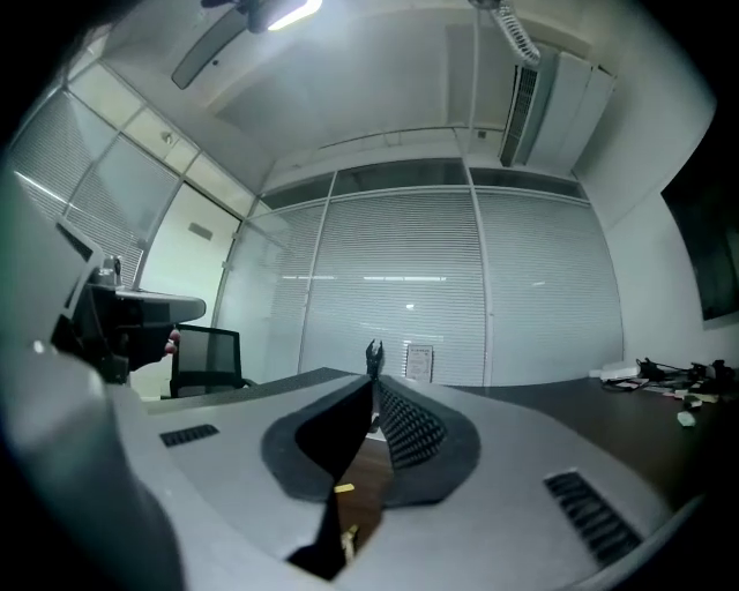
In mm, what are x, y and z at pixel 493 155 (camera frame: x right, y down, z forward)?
(1214, -1331, 1262)

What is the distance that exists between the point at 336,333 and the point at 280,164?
2.62 m

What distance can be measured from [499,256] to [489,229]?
0.23 m

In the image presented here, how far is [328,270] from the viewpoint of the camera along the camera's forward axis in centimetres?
136.2

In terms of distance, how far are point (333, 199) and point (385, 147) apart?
873 mm

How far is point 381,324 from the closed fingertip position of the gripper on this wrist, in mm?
1057

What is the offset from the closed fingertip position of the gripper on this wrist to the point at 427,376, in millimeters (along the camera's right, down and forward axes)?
(331, 450, 805)

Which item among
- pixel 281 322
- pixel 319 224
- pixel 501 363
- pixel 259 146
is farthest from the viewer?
pixel 259 146

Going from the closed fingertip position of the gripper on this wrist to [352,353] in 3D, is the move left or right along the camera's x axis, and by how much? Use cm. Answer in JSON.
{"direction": "left", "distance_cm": 11.9}

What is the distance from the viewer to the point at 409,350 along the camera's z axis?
94.0 centimetres

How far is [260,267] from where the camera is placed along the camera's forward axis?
1.61 metres

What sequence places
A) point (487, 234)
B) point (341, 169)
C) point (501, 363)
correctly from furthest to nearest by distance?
point (341, 169)
point (487, 234)
point (501, 363)

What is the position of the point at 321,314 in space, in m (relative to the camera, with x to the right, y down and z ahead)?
(-0.374, 0.191, 1.279)

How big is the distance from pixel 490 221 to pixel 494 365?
1.02 m

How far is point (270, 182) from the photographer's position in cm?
203.5

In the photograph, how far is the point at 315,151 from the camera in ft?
6.38

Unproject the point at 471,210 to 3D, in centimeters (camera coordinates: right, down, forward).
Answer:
(78.0, -61.1, 118.1)

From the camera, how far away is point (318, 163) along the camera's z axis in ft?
6.03

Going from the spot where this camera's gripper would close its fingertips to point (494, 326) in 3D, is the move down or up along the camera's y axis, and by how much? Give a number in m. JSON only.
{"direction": "down", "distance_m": 0.179}

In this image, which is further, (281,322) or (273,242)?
(273,242)

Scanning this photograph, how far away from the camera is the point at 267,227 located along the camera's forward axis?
1.75 metres

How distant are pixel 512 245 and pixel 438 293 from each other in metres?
0.67

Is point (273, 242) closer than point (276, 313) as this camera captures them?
No

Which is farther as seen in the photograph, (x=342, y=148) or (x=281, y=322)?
(x=342, y=148)

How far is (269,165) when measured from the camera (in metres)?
2.11

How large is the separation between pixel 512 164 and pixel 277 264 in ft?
8.05

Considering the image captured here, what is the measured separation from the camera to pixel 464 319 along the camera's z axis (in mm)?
1017
